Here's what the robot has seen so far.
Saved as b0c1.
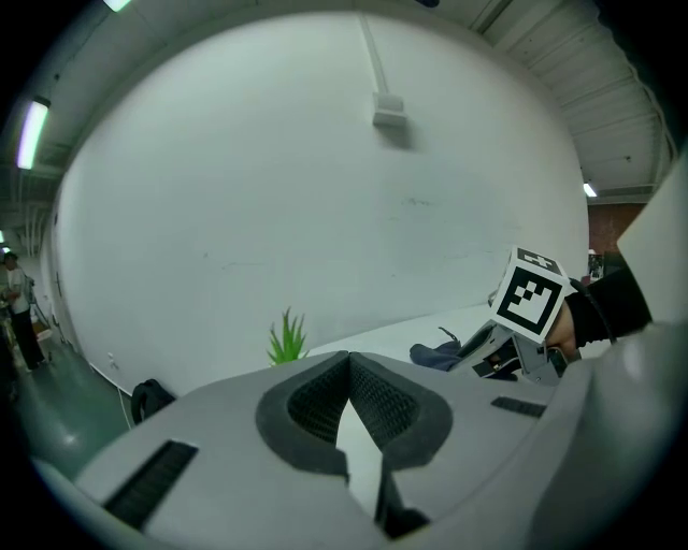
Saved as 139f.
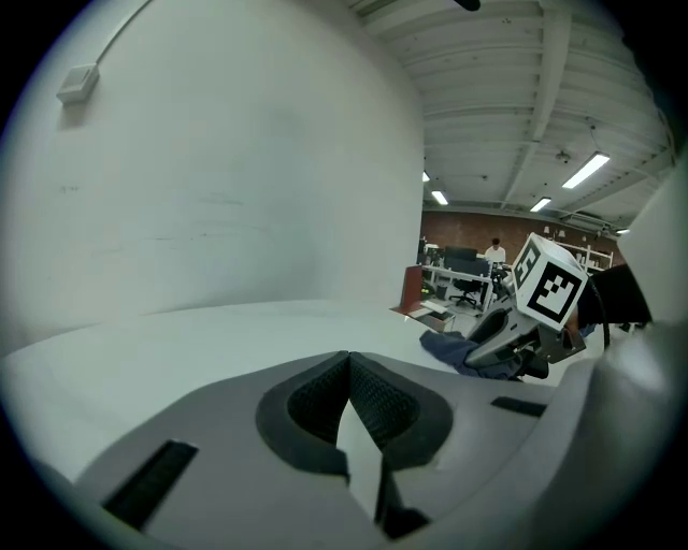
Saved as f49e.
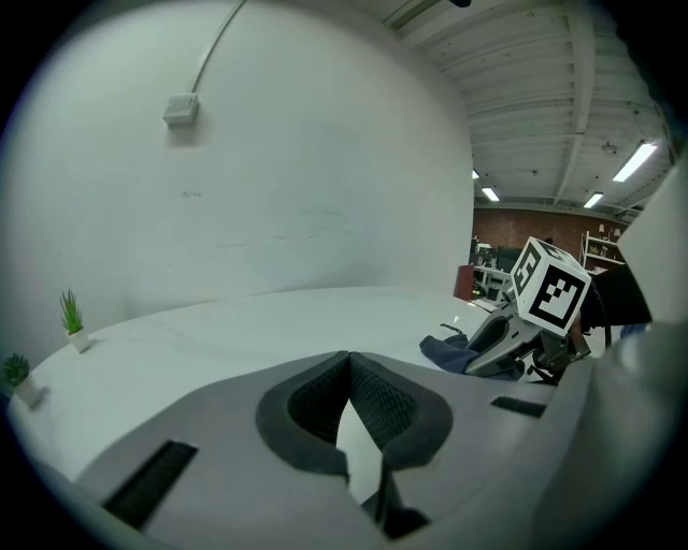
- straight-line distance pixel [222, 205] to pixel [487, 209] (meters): 5.935
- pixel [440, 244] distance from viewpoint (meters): 0.976
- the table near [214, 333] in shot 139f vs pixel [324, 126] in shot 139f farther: pixel [324, 126] in shot 139f
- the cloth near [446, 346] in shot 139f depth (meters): 0.220
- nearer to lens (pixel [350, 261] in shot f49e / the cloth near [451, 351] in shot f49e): cloth near [451, 351] in shot f49e
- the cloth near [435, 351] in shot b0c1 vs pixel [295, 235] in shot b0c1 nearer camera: cloth near [435, 351] in shot b0c1
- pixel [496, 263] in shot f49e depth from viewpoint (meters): 2.422
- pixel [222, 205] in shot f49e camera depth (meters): 0.376
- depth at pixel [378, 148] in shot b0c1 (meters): 0.353
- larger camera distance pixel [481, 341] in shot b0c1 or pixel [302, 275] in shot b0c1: pixel [302, 275] in shot b0c1
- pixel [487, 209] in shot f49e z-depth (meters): 3.747
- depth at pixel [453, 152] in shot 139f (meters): 2.027
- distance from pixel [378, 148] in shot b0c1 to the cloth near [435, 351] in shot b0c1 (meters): 0.476
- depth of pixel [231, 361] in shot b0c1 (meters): 0.413
